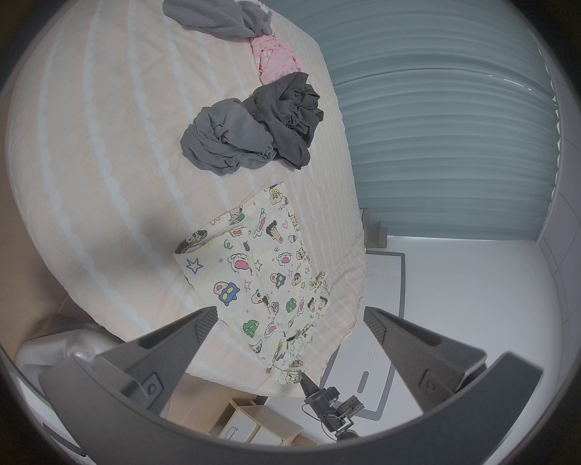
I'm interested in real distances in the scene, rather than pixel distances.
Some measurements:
1. Tell me the distance between pixel (238, 155) and pixel (337, 339). Tell me briefly.
Around 100.1 centimetres, point to point.
2. So is pixel (346, 253) further from the camera than 170 centimetres, would you say?
No.
3. how far apart pixel (357, 232) and pixel (346, 253)
Tell me briefly.
I get 31.9 centimetres.
4. What is the depth value of pixel (336, 348)? Tell me briefly.
81.0 centimetres.
5. Which lies at the greater depth: pixel (337, 339) or pixel (283, 93)? Tell me briefly.
Probably pixel (337, 339).
6. how about pixel (357, 232), is it farther than 60 centimetres from the camera
Yes.
